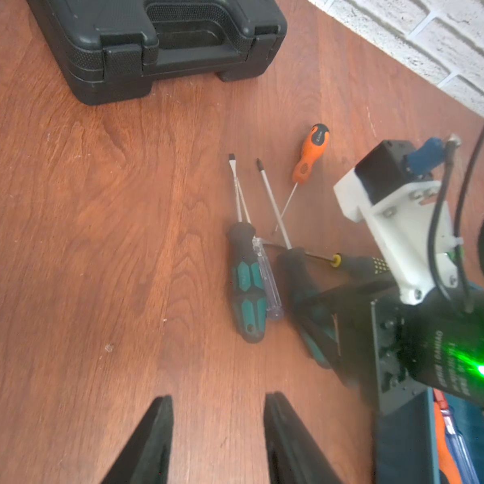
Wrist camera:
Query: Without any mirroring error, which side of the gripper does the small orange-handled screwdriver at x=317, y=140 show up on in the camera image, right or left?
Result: Right.
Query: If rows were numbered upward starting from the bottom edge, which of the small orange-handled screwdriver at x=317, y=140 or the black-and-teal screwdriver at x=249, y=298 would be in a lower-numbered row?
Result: The black-and-teal screwdriver.
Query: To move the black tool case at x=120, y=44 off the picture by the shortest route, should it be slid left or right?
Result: Left.
